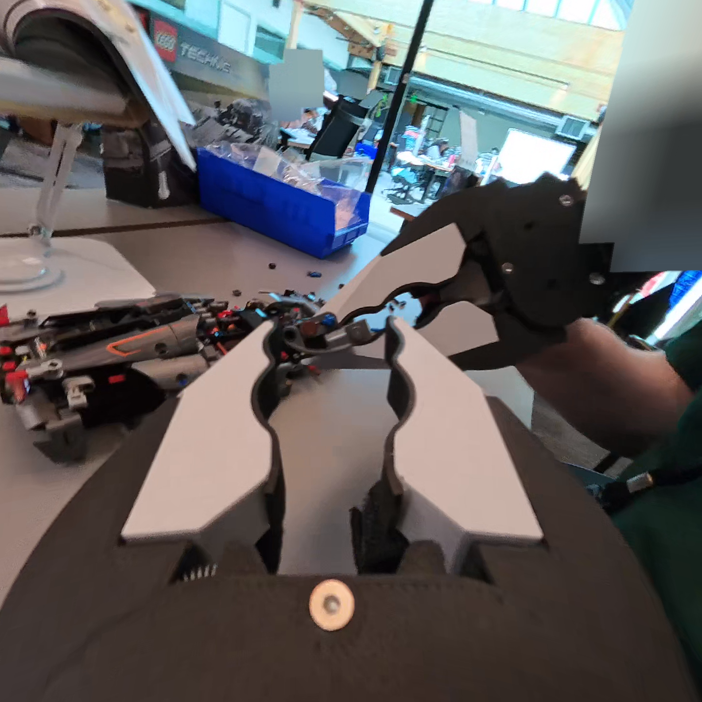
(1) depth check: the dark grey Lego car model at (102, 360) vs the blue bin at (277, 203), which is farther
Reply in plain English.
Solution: Of the two, the dark grey Lego car model at (102, 360) and the blue bin at (277, 203), the farther is the blue bin.
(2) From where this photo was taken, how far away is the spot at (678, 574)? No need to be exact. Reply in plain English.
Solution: The estimated depth of the spot at (678, 574) from the camera is 190 mm.
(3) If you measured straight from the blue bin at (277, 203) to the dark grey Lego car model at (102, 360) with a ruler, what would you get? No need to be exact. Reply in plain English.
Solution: The segment joining the blue bin at (277, 203) and the dark grey Lego car model at (102, 360) has a length of 479 mm.
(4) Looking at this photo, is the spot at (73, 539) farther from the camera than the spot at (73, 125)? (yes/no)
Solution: No
